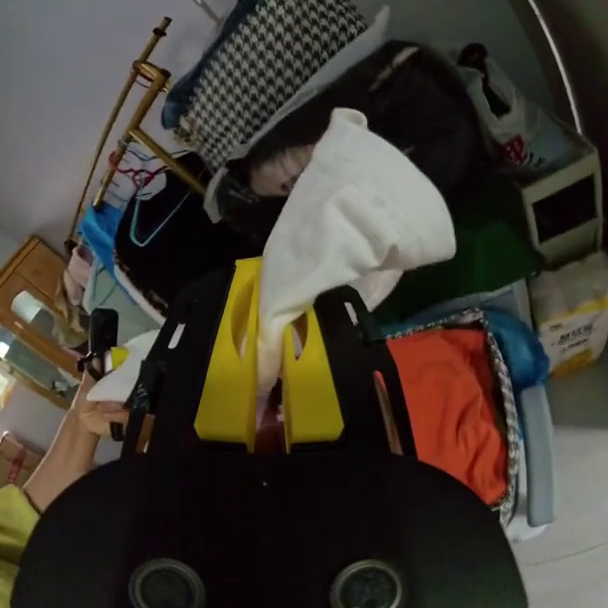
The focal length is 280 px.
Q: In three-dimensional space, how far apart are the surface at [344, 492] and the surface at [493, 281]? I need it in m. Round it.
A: Approx. 0.75 m
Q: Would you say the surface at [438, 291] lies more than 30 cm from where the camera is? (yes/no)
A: Yes
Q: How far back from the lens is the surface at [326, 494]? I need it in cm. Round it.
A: Approx. 5 cm
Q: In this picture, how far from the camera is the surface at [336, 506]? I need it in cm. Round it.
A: Approx. 5 cm
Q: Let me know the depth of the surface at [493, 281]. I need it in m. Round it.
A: Approx. 0.63 m
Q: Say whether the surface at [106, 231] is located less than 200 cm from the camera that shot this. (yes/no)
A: Yes
